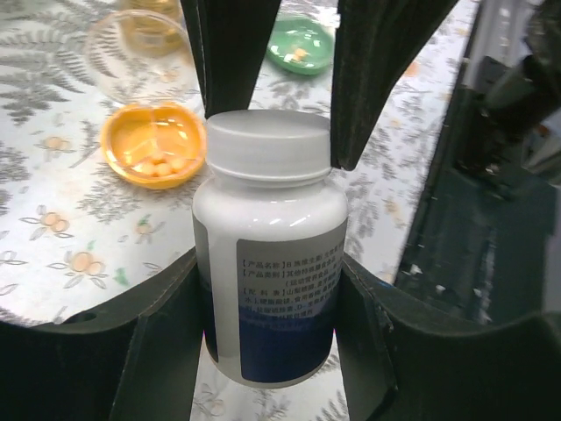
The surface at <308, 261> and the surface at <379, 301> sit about 0.9 inches from each other.
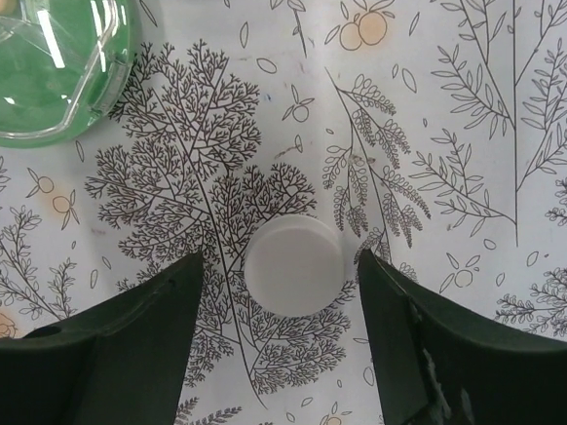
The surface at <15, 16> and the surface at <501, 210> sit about 7.1 inches from each other.
